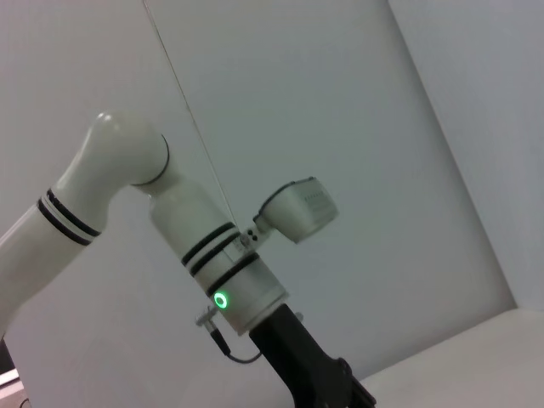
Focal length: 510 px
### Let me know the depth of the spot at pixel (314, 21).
approximately 0.852 meters

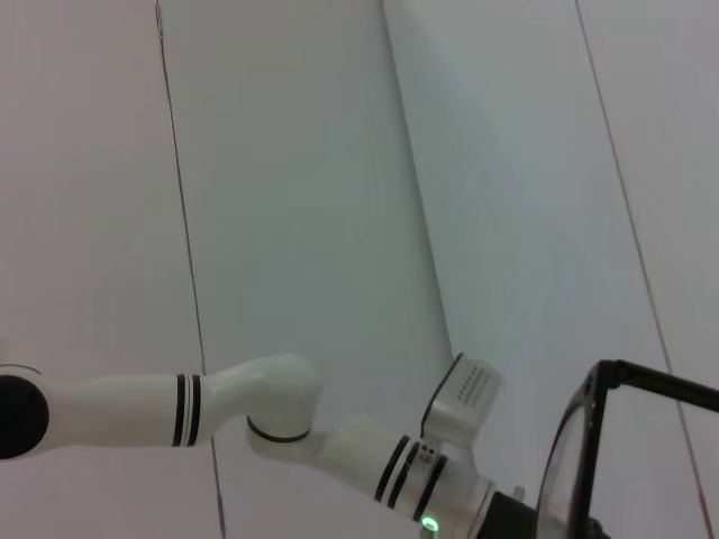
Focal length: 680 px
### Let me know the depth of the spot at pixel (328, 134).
approximately 1.062 meters

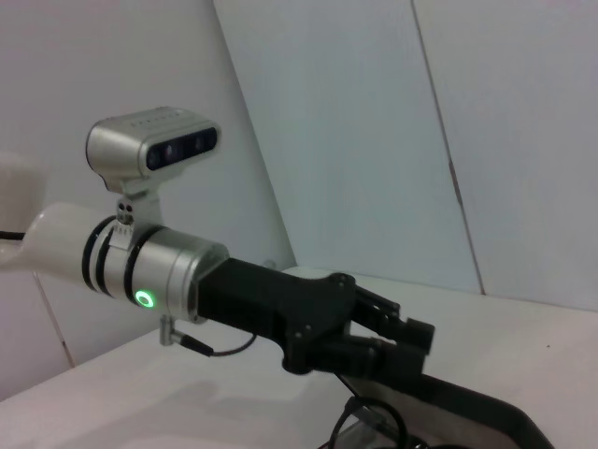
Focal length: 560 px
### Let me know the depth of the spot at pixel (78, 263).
approximately 0.376 meters

